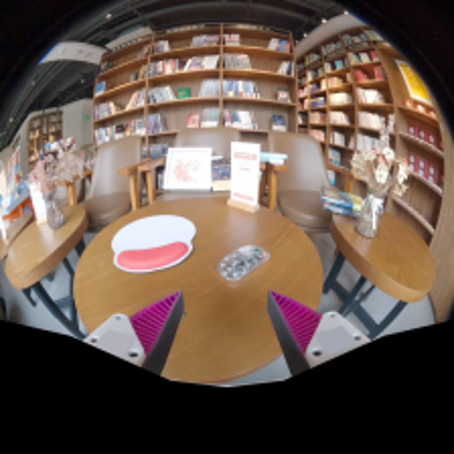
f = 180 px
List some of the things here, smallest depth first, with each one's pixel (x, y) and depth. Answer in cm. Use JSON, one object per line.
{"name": "round wooden side table", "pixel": [225, 333], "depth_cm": 22.7}
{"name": "glass vase", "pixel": [367, 219], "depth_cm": 42.9}
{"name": "white sign stand", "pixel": [244, 157], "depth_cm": 52.5}
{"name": "book", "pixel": [331, 207], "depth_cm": 59.6}
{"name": "book", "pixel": [335, 197], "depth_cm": 61.2}
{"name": "brown leather chair", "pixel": [108, 199], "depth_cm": 98.0}
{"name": "white framed picture", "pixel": [187, 169], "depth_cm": 107.3}
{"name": "book", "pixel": [221, 167], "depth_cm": 107.3}
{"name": "brown leather chair", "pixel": [219, 140], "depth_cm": 112.0}
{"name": "brown leather chair", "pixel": [298, 189], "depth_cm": 114.2}
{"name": "book", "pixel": [284, 96], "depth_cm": 162.0}
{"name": "book", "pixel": [185, 92], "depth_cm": 166.7}
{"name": "book", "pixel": [278, 122], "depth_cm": 183.4}
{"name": "book", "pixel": [193, 120], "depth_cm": 193.1}

